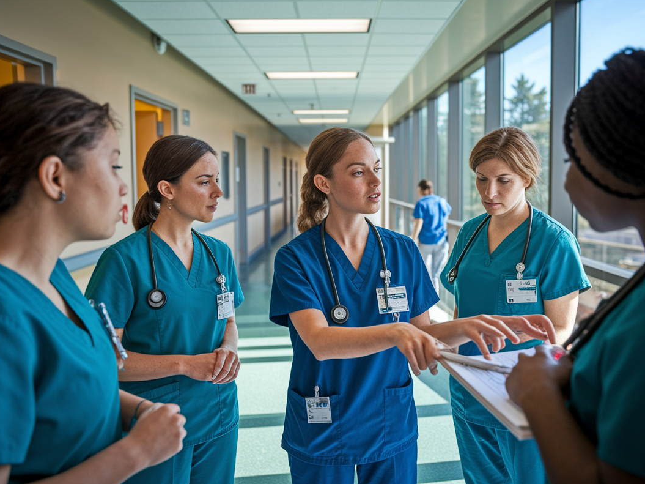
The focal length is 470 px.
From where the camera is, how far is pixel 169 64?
17.8 ft

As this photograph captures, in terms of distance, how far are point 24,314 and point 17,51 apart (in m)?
2.77

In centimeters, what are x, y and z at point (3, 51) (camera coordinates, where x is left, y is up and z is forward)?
(180, 107, 277)

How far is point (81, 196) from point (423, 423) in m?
2.54

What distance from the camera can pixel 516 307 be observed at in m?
1.60

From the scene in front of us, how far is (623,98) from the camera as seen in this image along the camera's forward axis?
24.8 inches

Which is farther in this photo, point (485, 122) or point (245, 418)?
point (485, 122)

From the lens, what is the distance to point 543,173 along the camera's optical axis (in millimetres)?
4046

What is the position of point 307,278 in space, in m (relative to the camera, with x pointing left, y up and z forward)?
(0.04, -0.10, 1.37)

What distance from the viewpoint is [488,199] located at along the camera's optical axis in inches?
68.5

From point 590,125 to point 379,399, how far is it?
0.95 meters

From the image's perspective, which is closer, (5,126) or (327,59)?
(5,126)

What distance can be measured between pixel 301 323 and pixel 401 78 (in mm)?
5911

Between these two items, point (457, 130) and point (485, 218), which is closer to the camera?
point (485, 218)

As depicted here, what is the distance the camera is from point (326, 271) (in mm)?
1418

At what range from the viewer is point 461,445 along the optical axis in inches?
65.6

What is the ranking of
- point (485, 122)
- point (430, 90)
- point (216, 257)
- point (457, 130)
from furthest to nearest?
1. point (430, 90)
2. point (457, 130)
3. point (485, 122)
4. point (216, 257)

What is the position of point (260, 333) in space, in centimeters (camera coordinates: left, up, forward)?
(59, -88, 455)

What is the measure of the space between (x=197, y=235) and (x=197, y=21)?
10.1 feet

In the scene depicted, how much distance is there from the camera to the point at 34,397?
28.8 inches

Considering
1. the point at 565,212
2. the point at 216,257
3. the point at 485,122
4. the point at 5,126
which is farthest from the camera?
the point at 485,122

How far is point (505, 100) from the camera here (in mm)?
4932

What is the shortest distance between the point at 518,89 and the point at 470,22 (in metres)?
0.80
